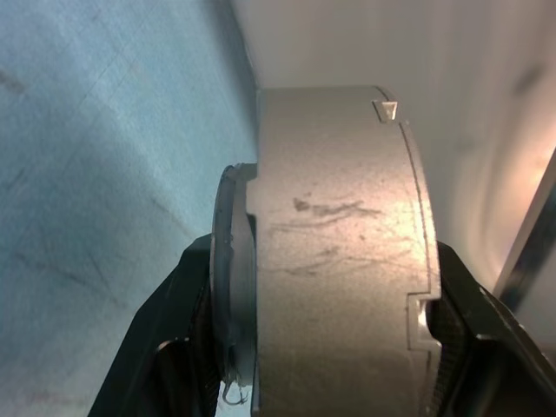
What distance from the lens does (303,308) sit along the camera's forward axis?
5.8cm

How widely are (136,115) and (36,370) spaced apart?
0.123m

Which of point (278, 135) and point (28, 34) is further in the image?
point (28, 34)

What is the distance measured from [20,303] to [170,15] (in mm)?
218

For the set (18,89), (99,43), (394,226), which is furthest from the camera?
(99,43)

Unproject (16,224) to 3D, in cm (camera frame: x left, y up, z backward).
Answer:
(7.9, -0.4, -10.2)

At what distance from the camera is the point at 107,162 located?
146 millimetres

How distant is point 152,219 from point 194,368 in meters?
0.121

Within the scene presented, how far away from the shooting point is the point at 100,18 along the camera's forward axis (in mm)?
159

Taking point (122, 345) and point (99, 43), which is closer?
point (122, 345)

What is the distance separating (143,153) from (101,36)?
2.23 inches

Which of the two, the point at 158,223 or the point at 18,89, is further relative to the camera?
the point at 158,223

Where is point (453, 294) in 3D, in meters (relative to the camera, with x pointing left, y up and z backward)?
(-0.036, -0.017, -0.067)

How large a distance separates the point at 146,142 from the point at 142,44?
2.39 inches

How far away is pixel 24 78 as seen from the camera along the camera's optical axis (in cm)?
11.3

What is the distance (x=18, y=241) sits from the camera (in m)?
0.101

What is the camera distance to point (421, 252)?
2.41 inches

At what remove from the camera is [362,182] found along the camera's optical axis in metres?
0.064

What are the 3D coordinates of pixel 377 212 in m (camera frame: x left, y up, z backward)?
(-0.019, 0.000, -0.062)

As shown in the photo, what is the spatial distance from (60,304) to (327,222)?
9.9 centimetres

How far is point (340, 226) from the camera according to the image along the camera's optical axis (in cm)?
6.1

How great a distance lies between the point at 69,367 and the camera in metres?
0.110

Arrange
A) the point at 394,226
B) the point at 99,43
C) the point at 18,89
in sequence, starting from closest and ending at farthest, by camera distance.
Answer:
the point at 394,226
the point at 18,89
the point at 99,43
